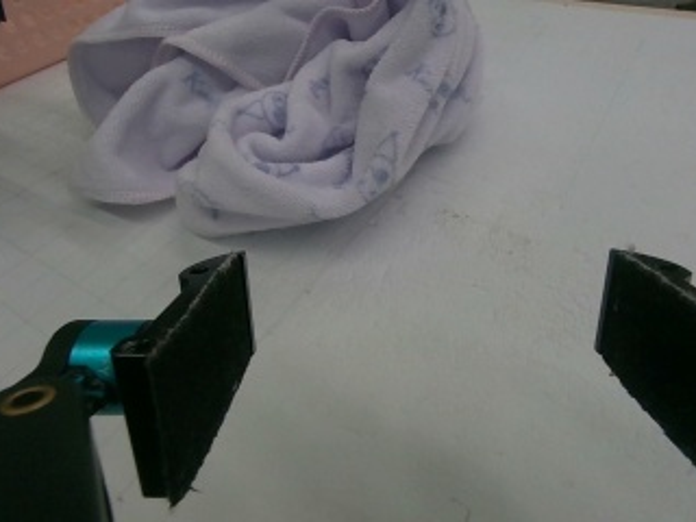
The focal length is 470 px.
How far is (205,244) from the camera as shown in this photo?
0.776 ft

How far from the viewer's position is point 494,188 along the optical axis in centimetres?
23.6

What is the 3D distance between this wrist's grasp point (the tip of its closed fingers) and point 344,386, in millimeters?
73

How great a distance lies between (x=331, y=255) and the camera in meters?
0.219

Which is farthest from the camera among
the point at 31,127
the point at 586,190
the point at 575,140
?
the point at 31,127

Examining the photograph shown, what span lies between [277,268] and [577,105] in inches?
8.14

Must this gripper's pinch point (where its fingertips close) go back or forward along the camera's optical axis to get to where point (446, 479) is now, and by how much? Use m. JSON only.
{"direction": "forward", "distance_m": 0.032}

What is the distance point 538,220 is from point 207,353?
17.8 centimetres

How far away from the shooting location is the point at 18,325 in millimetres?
216

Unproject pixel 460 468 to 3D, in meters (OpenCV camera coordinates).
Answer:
(0.035, 0.065, 0.145)

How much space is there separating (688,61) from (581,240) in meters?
0.197

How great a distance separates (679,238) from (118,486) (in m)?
0.237

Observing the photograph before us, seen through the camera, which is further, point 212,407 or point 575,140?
point 575,140

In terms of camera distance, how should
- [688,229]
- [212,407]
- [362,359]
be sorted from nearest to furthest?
[212,407]
[362,359]
[688,229]

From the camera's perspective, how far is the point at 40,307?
0.729ft

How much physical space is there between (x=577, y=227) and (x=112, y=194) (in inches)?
9.12

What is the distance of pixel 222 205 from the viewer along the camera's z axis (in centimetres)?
20.6

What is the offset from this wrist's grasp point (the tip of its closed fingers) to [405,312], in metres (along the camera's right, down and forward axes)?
(0.008, 0.014, 0.079)

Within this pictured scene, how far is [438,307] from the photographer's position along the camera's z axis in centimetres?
19.0

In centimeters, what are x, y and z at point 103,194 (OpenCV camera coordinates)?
(-12.7, -3.5, 25.4)

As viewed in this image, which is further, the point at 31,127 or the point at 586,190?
the point at 31,127

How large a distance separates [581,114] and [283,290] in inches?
8.05

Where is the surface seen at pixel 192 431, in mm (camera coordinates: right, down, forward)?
(-24, 27, 75)

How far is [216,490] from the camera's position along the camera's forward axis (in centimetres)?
15.2

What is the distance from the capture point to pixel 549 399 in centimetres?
15.6

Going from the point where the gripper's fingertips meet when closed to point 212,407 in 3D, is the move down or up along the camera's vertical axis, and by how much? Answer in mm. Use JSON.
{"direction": "down", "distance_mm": 18}

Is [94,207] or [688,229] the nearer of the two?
[688,229]
